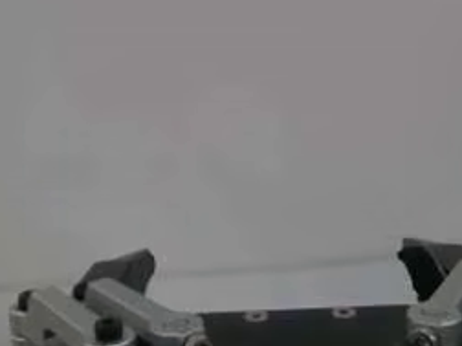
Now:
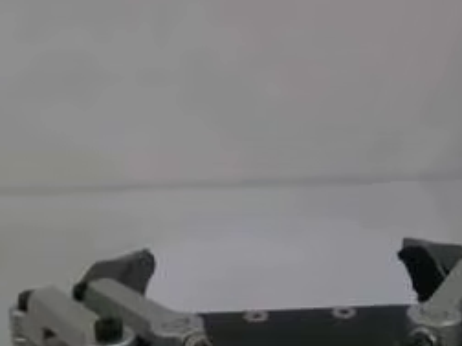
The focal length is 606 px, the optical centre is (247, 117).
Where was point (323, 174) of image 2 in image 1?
[346, 257]
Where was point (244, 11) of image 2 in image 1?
[256, 96]
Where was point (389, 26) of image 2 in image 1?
[404, 102]
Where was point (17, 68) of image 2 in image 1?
[29, 163]
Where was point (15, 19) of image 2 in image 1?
[26, 114]
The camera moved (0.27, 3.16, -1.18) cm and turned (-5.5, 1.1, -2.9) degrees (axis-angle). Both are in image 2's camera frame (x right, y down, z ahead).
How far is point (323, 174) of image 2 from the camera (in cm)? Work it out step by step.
Same point in image 1: (346, 257)
Lens distortion: small
Corrected for the turn = (346, 257) rotated by (5.5, -1.1, 2.9) degrees = (327, 201)
Disparity in y = 201 - 174 = 27 px
Pixels from centre = 201 - 117 = 84 px
Depth = (focal length * move down - pixels from centre * move ahead) / disparity = (606 * 3.16 - 84 * (-1.18)) / 27 = (1914.96 - (-99.12)) / 27 = 2014.08 / 27 = 74.6 cm
